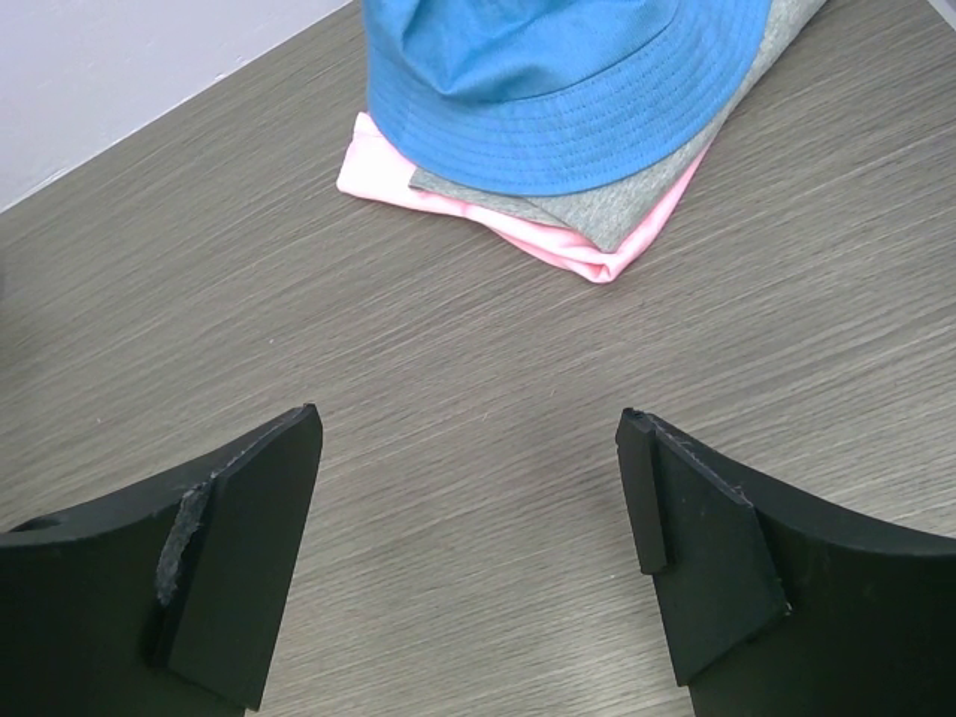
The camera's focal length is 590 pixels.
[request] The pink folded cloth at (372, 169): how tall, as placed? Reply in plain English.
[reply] The pink folded cloth at (372, 169) stands 1.9 cm high.
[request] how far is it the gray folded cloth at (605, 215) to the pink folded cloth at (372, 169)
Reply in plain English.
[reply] The distance from the gray folded cloth at (605, 215) to the pink folded cloth at (372, 169) is 16.7 cm.
